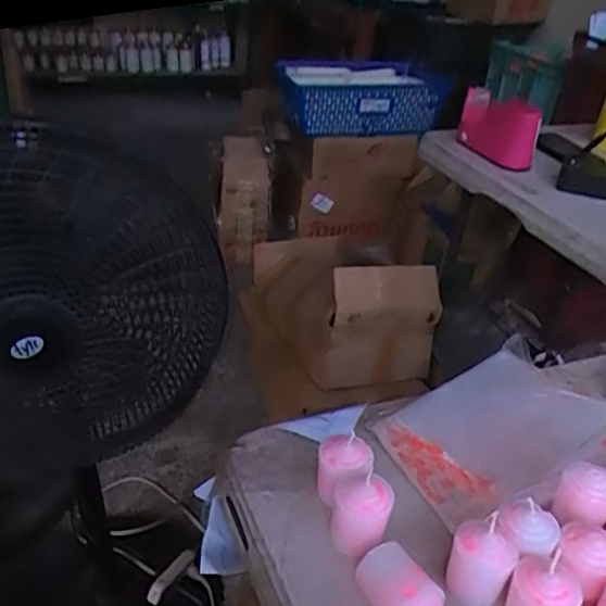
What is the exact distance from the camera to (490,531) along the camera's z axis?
382mm

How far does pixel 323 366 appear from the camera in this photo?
136.5 centimetres

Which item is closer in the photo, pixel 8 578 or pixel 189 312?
pixel 189 312

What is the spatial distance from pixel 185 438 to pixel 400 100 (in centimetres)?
128.3

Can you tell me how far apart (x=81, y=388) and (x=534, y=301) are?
127.0 cm

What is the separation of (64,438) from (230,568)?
427mm

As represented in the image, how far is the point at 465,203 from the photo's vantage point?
137.9 centimetres

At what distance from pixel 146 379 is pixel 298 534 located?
0.375 m

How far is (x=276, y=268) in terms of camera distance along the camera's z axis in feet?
5.677

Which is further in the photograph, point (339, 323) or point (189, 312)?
point (339, 323)

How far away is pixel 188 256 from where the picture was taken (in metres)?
0.746

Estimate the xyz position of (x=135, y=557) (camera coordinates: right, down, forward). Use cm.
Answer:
(-31.7, 48.2, 120.5)

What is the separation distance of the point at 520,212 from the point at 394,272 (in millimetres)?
373

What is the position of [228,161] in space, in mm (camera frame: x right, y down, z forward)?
(-253, -481, 2163)

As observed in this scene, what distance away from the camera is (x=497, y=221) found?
6.385ft

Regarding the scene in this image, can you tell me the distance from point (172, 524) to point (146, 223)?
0.814 meters

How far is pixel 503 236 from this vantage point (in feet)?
6.594

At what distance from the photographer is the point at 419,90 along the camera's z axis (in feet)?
6.837

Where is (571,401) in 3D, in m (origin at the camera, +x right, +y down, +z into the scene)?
(0.236, 0.086, 0.559)

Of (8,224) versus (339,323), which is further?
(339,323)

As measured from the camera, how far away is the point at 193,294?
80.0cm

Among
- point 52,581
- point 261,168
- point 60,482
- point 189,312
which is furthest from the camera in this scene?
point 261,168

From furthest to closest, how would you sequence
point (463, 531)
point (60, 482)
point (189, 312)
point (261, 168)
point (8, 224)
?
point (261, 168), point (60, 482), point (189, 312), point (8, 224), point (463, 531)
